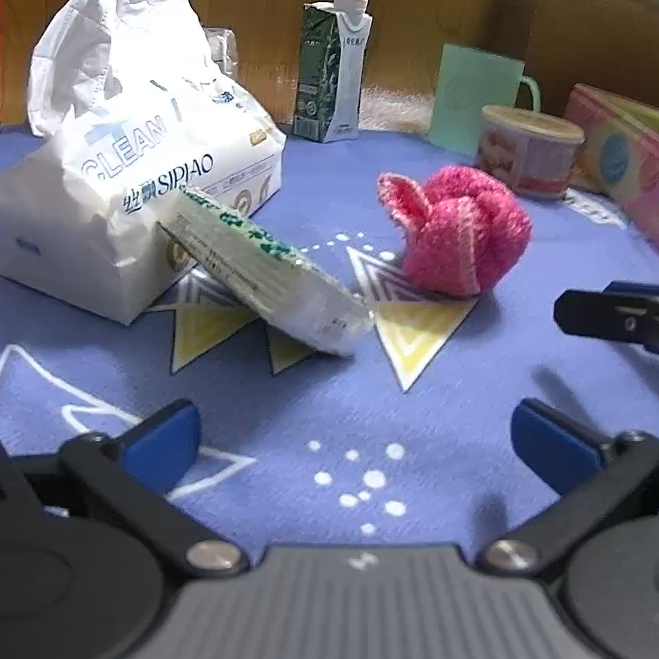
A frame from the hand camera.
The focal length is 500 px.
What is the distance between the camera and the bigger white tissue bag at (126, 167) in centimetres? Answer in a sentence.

The distance from the camera to the bigger white tissue bag at (126, 167) comes out to 17.6 centimetres.

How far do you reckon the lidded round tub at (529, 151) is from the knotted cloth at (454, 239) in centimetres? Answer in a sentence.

The Euclidean distance from the lidded round tub at (529, 151) to the knotted cloth at (454, 239) measures 18.8 centimetres.

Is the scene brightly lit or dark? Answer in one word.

Bright

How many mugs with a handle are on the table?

Just one

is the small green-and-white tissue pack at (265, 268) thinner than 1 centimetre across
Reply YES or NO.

NO

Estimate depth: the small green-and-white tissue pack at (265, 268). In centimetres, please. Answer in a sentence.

In camera coordinates, the small green-and-white tissue pack at (265, 268) has a depth of 15.2 centimetres.

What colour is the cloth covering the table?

The cloth is mostly blue.

